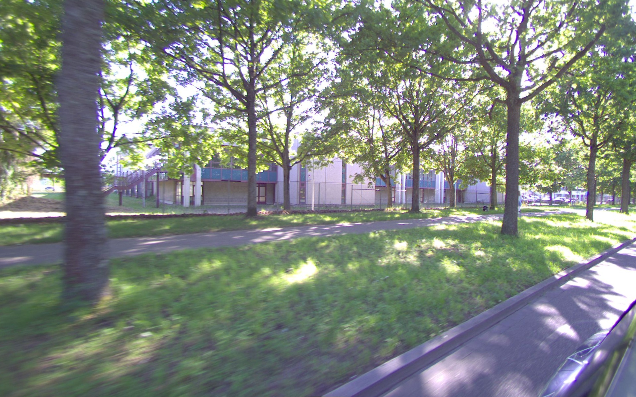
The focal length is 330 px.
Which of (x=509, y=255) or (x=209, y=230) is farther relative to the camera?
(x=209, y=230)

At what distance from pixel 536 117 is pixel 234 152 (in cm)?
1775

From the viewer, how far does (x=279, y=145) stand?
21.2 m

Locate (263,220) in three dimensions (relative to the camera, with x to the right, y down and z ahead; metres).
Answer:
(-1.93, 0.94, 12.53)

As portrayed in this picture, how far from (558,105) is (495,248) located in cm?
1272

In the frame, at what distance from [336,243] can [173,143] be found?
551 inches

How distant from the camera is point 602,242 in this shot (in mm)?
9516

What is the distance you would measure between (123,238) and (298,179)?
28225mm

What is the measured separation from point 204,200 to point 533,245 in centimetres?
3316

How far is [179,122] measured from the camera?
58.8ft

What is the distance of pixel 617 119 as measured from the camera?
17078 mm

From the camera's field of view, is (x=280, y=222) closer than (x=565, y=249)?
No

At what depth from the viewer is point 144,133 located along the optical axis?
1772cm

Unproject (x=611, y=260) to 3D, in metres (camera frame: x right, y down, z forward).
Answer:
(7.18, 1.53, 7.92)

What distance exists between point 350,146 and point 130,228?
71.6 ft

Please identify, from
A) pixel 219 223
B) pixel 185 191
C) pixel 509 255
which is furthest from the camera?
pixel 185 191

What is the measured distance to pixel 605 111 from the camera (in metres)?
19.3

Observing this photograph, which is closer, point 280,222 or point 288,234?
point 288,234

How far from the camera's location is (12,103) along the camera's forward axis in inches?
615

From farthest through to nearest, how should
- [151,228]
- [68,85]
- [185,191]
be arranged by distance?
1. [185,191]
2. [151,228]
3. [68,85]

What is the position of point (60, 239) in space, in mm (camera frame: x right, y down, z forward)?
(-5878, 997, 7620)

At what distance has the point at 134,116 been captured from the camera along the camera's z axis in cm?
1406

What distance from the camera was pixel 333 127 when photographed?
18.0 m
